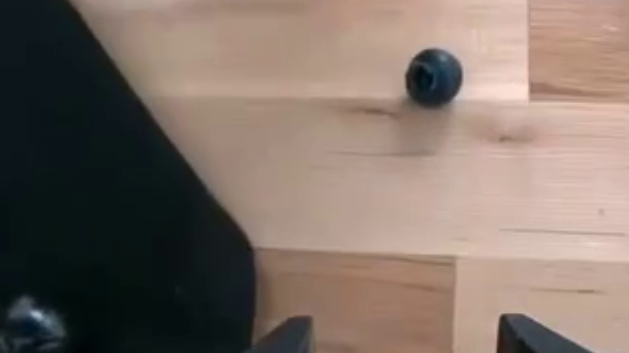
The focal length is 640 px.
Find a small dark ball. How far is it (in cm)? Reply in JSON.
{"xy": [434, 71], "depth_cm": 16.8}
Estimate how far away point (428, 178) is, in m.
0.173
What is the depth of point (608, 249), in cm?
16.4
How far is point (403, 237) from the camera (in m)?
0.170
